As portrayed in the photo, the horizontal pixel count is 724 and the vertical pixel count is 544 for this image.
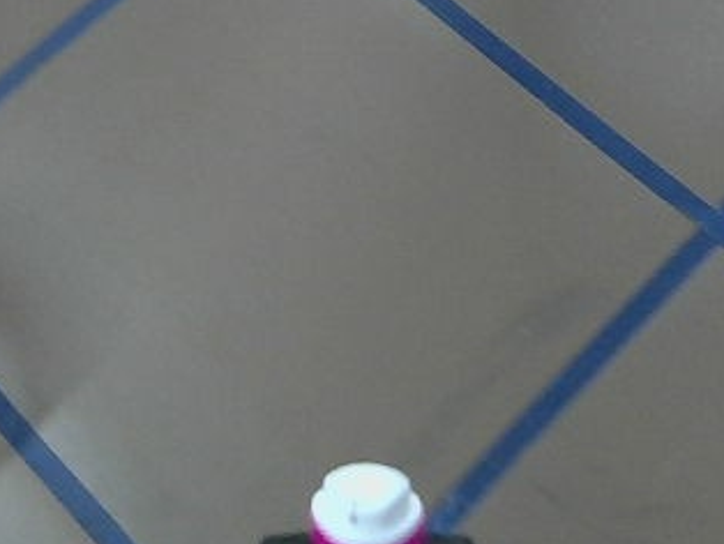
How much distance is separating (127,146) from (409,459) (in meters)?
0.17

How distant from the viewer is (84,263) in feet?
1.34

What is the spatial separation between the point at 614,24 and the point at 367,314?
0.16 meters

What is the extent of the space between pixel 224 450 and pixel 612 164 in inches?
7.20

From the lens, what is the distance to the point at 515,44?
43.3 centimetres

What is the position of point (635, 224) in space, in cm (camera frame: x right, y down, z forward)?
(10.3, -1.8, 40.9)

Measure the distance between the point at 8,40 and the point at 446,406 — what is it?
237 mm

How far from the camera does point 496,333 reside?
398 millimetres

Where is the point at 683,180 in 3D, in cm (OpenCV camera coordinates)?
(12.2, -3.5, 41.4)

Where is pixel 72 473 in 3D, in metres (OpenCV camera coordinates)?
(-0.105, 0.073, 0.385)

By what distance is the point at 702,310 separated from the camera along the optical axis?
1.308 feet

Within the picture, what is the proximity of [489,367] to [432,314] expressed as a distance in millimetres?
28

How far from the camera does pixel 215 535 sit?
37.8cm

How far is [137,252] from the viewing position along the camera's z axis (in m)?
0.41

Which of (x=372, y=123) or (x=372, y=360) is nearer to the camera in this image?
(x=372, y=360)

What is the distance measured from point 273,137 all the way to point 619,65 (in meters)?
0.14

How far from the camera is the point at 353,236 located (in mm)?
410

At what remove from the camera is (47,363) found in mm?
398

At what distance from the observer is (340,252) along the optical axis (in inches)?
16.07

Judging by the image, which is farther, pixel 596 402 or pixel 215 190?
pixel 215 190
